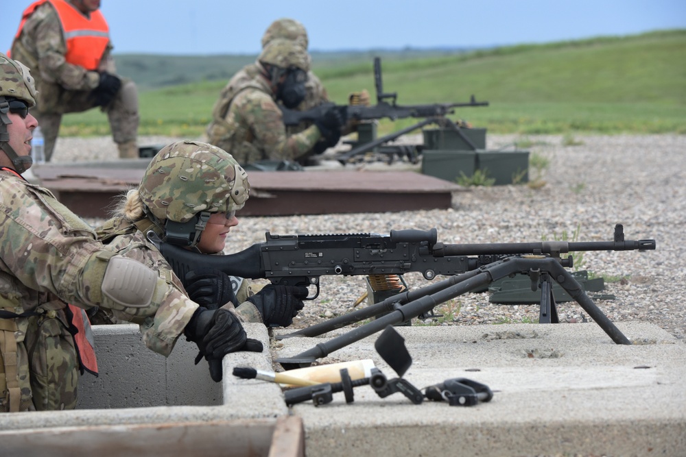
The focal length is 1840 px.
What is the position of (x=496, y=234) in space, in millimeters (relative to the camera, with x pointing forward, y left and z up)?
(15195, -1263, -51)

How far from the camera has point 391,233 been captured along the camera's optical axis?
8.38 metres

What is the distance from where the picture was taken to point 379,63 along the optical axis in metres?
23.7

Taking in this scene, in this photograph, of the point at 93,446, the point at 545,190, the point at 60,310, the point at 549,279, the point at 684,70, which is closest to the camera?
the point at 93,446

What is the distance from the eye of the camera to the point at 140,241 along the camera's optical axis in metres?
7.48

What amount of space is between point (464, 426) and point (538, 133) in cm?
3220

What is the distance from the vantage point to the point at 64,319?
6.97 metres

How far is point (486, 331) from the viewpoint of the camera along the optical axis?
8594mm

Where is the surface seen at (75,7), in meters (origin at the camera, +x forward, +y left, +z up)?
(23.22, 3.36, 2.79)

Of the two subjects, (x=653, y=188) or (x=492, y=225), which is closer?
(x=492, y=225)

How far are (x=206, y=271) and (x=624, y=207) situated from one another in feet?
35.6

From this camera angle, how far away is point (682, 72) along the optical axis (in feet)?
214

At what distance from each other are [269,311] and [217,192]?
1.06 metres

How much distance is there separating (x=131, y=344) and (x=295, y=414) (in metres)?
2.02

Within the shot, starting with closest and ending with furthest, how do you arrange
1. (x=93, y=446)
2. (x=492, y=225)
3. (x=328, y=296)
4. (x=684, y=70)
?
(x=93, y=446) < (x=328, y=296) < (x=492, y=225) < (x=684, y=70)

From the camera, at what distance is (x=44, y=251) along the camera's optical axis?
20.3 ft

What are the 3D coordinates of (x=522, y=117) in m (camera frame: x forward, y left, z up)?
(45.19, -4.40, 2.72)

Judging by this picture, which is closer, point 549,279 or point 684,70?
point 549,279

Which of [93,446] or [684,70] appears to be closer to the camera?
[93,446]

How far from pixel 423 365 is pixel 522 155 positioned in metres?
13.7

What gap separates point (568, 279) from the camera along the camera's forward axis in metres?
7.97

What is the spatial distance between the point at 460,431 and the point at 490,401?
1.46ft

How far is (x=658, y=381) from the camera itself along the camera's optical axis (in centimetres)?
684
